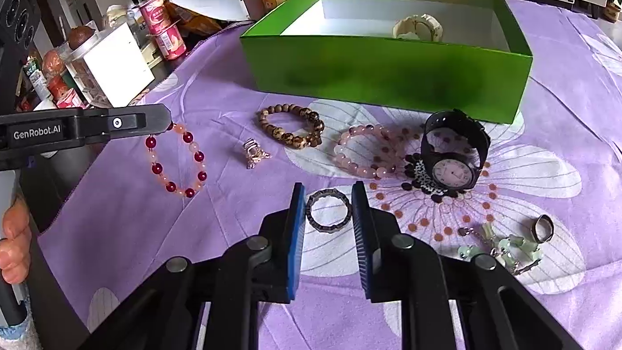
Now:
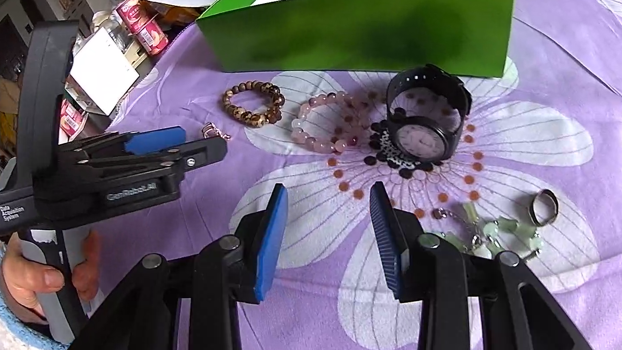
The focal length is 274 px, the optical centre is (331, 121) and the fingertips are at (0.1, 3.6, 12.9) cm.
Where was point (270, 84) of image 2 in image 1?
[310, 110]
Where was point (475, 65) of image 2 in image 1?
[489, 112]
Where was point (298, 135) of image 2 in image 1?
[341, 160]
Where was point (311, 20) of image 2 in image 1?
[347, 56]
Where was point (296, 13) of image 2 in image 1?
[334, 48]
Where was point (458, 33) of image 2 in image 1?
[477, 84]
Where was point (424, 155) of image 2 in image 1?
[452, 184]
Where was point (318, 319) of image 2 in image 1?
[367, 320]
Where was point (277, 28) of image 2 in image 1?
[314, 58]
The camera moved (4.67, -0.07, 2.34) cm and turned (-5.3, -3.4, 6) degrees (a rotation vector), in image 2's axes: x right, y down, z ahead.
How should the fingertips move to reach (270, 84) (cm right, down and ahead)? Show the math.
In image 1: (310, 110)
Lens distortion: small
Without the rotation = (310, 110) rotated by (5.3, 3.4, -6) degrees = (324, 86)
Shift in x = 324 - 270 = 54 px
Pixels from centre = 324 - 331 = -7 px
Depth = (focal length × move right - pixels from centre × move ahead) / shift = (274 × 4.67 - (-7) × 2.34) / 54 = (1279.58 - (-16.38)) / 54 = 1295.96 / 54 = 24.0 cm
Right of the camera = (x - centre x) × depth / focal length = (270 - 331) × 24.0 / 274 = -5.3 cm
Down from the camera = (y - centre y) × depth / focal length = (84 - 121) × 24.0 / 274 = -3.2 cm
Offset = (right, down, depth) - fingertips = (-5.3, -3.2, 24.0) - (0.1, 3.6, 12.9) = (-5.4, -6.8, 11.1) cm
Between the fingers? no
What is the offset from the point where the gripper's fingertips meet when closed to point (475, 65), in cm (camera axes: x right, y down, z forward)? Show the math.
In image 1: (489, 112)
Lens distortion: too large to triangulate
Depth ≈ 17.9 cm
Right of the camera ≈ 10.6 cm
Down from the camera ≈ -4.1 cm
Offset = (right, down, depth) - fingertips = (10.6, -4.1, 17.9) - (0.1, 3.6, 12.9) = (10.5, -7.7, 5.0) cm
Between the fingers? no
